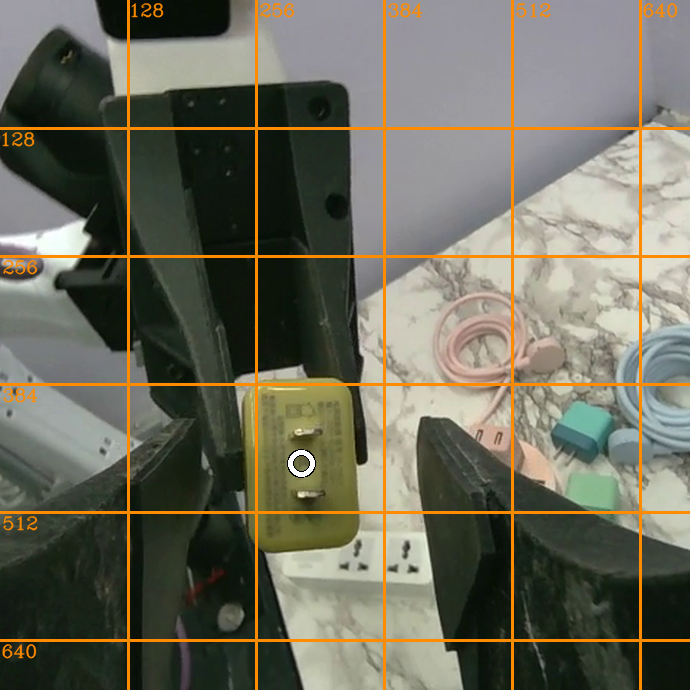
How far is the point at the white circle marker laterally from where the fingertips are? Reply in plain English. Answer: Relative to the jaws, the side-to-side position of the point at the white circle marker is 0.2 cm left.
